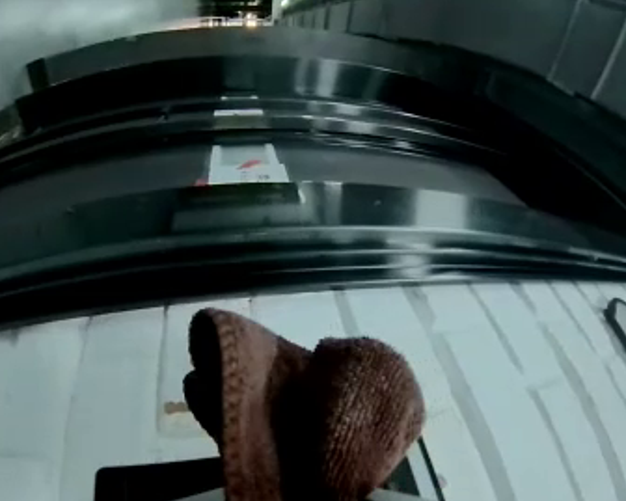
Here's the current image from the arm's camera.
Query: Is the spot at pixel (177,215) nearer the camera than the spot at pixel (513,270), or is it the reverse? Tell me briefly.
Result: Should be the spot at pixel (177,215).
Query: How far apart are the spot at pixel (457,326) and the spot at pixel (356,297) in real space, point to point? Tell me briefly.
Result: Somewhere around 3 inches.
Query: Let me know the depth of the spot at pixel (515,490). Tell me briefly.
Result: The depth is 4 inches.
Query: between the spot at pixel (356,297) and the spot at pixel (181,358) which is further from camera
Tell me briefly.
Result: The spot at pixel (356,297) is the farther one.
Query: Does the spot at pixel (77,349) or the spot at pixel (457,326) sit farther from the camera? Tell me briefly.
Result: Looks like the spot at pixel (457,326).
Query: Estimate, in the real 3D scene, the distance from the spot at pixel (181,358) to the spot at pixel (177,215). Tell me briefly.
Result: Estimated: 4 inches.
